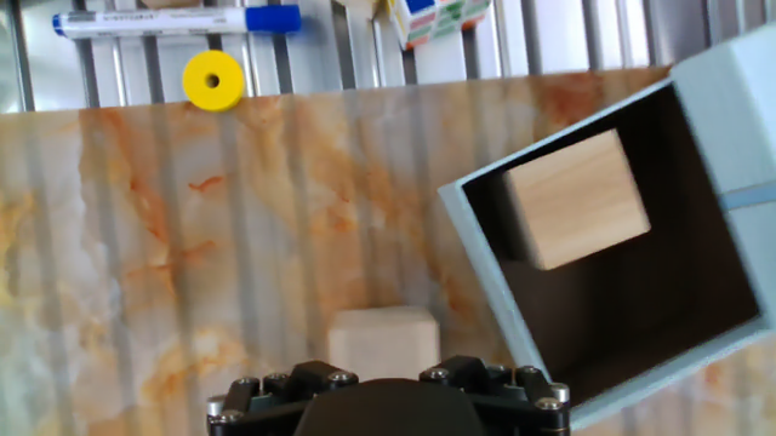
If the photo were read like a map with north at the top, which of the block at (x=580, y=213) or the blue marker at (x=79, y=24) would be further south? The block
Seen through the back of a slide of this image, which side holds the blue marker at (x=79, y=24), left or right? Right
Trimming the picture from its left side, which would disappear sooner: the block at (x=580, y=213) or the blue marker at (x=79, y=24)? The blue marker
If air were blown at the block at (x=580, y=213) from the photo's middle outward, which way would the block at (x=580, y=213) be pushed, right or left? Right
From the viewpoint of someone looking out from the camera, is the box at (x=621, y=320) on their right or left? Right
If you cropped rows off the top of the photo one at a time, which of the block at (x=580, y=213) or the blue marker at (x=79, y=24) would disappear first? The blue marker
